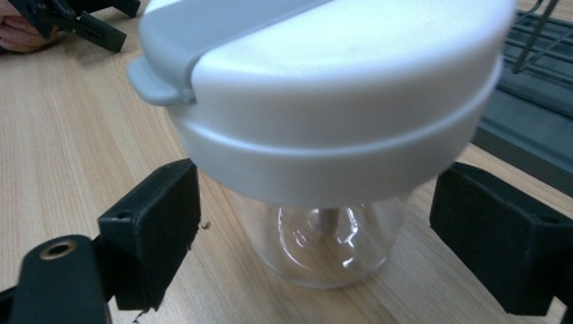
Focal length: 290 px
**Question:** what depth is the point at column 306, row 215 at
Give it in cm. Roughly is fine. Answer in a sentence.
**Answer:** From the viewpoint of this photo, the point at column 306, row 215 is 15 cm away.

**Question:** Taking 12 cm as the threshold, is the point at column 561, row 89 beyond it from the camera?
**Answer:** yes

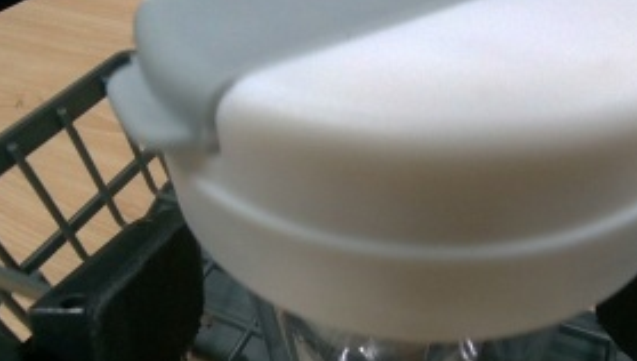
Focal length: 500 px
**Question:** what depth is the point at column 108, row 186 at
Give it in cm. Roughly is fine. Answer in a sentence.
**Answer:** From the viewpoint of this photo, the point at column 108, row 186 is 19 cm away.

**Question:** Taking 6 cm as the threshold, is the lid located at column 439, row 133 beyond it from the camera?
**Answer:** no

